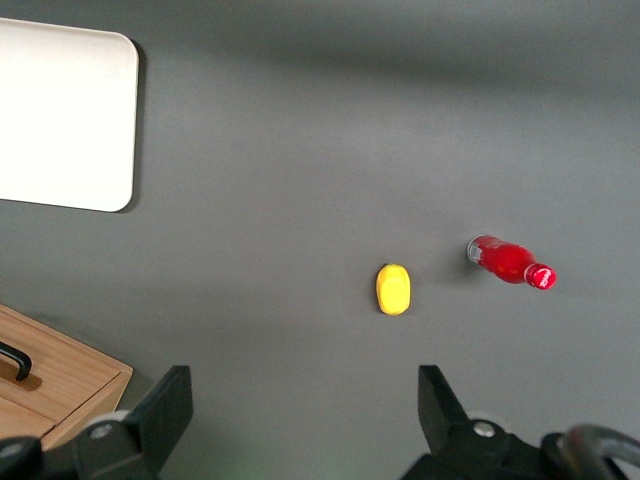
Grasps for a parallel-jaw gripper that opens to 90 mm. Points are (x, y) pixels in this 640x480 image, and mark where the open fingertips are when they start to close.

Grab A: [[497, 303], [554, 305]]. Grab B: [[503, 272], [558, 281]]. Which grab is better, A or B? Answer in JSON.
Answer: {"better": "B", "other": "misses"}

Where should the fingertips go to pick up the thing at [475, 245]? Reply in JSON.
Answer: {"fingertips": [[519, 293], [535, 250]]}

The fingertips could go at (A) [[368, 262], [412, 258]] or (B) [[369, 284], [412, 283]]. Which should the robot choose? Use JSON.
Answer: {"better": "B", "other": "slips"}

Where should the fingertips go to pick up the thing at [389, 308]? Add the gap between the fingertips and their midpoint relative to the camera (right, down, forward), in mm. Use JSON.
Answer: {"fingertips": [[369, 287], [413, 285]], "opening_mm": 69, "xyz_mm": [104, 73, 608]}

